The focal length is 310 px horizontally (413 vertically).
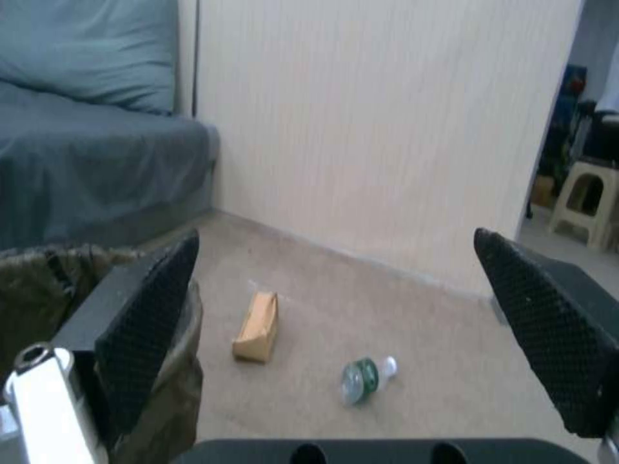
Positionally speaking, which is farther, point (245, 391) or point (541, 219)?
point (541, 219)

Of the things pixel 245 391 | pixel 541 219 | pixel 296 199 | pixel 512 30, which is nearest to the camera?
pixel 245 391

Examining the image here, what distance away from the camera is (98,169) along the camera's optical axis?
831mm

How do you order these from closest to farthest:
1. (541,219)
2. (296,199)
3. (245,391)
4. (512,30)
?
(245,391) < (512,30) < (296,199) < (541,219)

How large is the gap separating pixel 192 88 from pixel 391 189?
94.5 centimetres

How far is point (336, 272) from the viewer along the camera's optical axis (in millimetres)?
1201

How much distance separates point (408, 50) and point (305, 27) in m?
0.397

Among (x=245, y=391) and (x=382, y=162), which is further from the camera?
(x=382, y=162)

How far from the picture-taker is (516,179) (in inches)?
43.37

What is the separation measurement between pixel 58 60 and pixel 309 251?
1.079 metres

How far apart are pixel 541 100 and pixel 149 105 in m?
1.424

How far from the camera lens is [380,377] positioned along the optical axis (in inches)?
29.76

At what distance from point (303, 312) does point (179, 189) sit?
61.1 cm

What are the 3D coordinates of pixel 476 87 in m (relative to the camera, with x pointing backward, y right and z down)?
(-1.075, 0.575, -0.376)

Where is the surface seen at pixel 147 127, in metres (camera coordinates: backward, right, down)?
(-1.047, -0.542, -0.263)

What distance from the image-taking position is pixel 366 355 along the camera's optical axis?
0.814m

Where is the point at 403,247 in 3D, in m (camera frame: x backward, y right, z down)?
(-1.289, 0.385, 0.045)

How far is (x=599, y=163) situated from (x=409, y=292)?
2.103 m

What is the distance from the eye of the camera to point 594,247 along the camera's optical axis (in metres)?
2.281

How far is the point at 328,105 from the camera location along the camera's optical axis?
4.112 feet

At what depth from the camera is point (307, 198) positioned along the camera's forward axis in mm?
1373

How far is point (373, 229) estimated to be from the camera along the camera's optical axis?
4.310 ft

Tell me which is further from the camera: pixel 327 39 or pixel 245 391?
pixel 327 39
